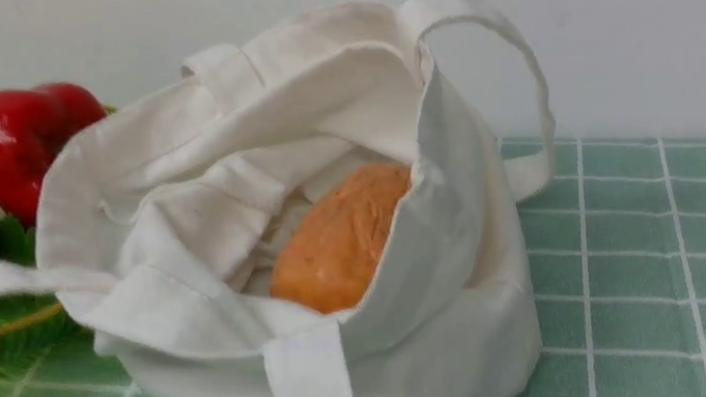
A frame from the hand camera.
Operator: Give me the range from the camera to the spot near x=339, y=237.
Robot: Looking through the camera, the spot near x=339, y=237 is about 37.4 cm away.
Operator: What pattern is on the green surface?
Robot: It has a grid of white lines.
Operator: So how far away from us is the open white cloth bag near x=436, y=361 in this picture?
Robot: The z-distance from the camera to the open white cloth bag near x=436, y=361 is 32.7 cm.
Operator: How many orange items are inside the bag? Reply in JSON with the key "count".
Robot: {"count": 1}
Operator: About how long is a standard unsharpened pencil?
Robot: A standard unsharpened pencil is about 19 centimetres long.
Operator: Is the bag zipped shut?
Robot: No, it's open.
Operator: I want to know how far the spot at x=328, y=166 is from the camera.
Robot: The spot at x=328, y=166 sits 48.2 cm from the camera.
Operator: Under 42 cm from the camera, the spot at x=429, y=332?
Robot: yes
